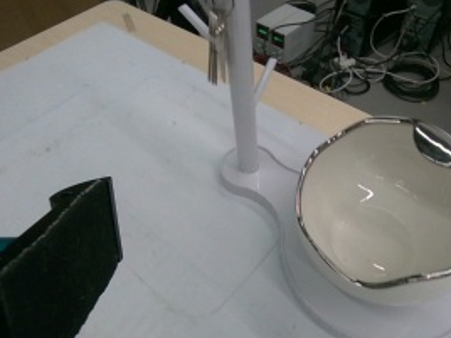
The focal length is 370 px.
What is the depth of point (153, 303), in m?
0.30
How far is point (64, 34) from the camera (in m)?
0.61
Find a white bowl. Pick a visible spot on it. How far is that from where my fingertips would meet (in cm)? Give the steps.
Where the fingertips would meet: at (280, 204), depth ≈ 11.2 cm
White bowl: at (387, 184), depth ≈ 30.4 cm
Ahead = object depth - fingertip depth = 30.4 - 11.2 = 19.2 cm
Right of the fingertips ≈ 10.5 cm
Down from the fingertips ≈ -0.3 cm
Straight-line distance = sqrt(ahead^2 + right^2 + down^2) = sqrt(19.2^2 + 10.5^2 + (-0.3)^2) = 21.9 cm
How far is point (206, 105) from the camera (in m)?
0.45
